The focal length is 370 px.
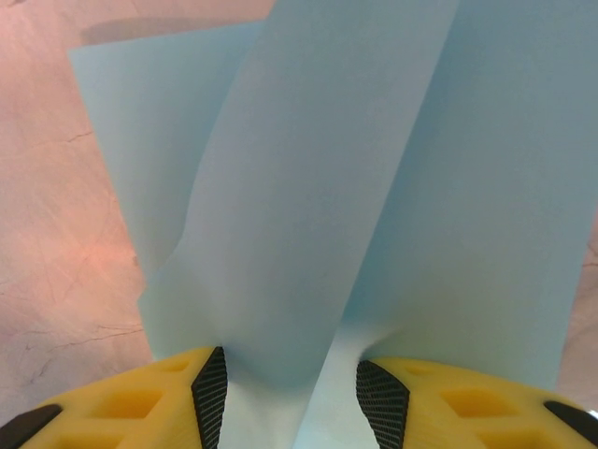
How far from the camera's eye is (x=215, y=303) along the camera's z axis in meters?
0.084

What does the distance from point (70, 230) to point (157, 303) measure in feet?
0.084

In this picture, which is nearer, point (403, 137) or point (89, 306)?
point (403, 137)

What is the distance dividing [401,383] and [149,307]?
0.194 feet

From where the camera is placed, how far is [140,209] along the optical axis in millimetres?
75

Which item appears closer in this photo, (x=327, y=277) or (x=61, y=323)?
(x=327, y=277)

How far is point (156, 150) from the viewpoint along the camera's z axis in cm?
6.7

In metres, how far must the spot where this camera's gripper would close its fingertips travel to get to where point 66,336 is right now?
0.065

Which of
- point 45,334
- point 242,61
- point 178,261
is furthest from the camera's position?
point 45,334

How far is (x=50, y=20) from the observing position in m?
0.061

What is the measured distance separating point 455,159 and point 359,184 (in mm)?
17

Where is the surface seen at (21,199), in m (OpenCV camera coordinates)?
(-0.062, -0.006, 0.082)

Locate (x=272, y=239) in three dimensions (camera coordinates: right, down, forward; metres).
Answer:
(-0.005, 0.003, 0.075)

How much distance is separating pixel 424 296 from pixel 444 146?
2.9 centimetres

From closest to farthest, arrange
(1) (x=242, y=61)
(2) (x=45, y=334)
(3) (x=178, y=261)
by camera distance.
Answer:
1. (1) (x=242, y=61)
2. (3) (x=178, y=261)
3. (2) (x=45, y=334)

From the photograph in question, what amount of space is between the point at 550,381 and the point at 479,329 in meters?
0.016

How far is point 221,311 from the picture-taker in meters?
0.085

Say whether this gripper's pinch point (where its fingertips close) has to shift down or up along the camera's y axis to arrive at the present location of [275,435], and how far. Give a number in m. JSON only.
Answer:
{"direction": "down", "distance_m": 0.023}

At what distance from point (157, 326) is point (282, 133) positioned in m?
0.058

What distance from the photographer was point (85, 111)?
6.7 cm

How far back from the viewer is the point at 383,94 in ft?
0.207

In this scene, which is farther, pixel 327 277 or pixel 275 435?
pixel 275 435

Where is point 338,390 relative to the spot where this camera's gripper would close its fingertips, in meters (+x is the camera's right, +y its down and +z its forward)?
(0.009, 0.006, -0.003)

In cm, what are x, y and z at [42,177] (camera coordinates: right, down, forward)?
(-5.4, -1.0, 7.7)

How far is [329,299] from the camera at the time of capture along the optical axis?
0.264 feet

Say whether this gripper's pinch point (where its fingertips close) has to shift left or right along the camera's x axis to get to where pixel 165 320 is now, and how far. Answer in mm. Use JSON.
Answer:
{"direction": "left", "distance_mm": 33}

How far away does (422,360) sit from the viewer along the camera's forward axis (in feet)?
0.256
